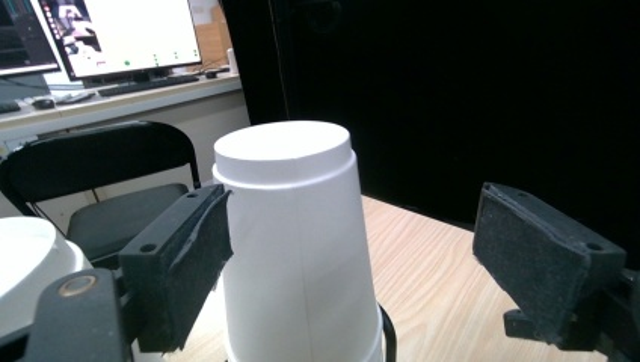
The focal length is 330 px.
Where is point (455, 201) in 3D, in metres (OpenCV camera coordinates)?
(0.494, 0.074, 1.200)

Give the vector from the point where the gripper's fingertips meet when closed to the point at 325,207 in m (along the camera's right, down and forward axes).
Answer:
(-0.008, 0.003, 0.017)

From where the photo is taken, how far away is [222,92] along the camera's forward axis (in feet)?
5.460

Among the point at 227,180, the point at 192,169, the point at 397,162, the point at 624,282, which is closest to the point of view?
the point at 624,282

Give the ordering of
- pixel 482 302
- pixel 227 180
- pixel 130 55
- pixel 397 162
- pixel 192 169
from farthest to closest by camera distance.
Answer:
pixel 130 55
pixel 397 162
pixel 192 169
pixel 482 302
pixel 227 180

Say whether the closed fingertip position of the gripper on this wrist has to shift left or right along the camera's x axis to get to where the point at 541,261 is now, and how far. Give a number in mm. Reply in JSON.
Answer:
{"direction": "right", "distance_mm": 41}

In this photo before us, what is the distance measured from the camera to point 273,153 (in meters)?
0.126

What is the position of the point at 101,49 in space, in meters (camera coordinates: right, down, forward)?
(-1.013, -0.614, 1.506)

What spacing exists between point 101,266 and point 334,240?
1.053 meters

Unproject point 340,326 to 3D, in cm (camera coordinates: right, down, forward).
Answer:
(0.9, 6.7, 15.0)

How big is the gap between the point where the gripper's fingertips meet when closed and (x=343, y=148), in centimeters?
2.8

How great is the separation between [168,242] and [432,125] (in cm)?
118.8

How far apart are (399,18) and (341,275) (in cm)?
117.7

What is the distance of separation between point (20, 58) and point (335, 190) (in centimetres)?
182.3

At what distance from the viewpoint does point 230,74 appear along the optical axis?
180.3cm

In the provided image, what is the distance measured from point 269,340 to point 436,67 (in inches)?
44.00

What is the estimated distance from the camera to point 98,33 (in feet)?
4.865

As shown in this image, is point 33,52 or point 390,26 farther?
point 33,52

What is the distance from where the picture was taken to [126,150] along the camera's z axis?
85.1 centimetres

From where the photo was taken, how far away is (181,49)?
174.2 centimetres

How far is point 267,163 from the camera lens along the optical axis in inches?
4.72

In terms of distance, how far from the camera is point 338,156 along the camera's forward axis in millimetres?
130

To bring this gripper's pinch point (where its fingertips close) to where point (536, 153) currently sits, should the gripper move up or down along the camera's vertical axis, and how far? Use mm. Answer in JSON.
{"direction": "up", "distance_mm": 91}

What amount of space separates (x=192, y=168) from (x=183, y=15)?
3.650 ft

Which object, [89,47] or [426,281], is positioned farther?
[89,47]

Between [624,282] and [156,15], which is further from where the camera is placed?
[156,15]

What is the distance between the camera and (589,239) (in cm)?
6.8
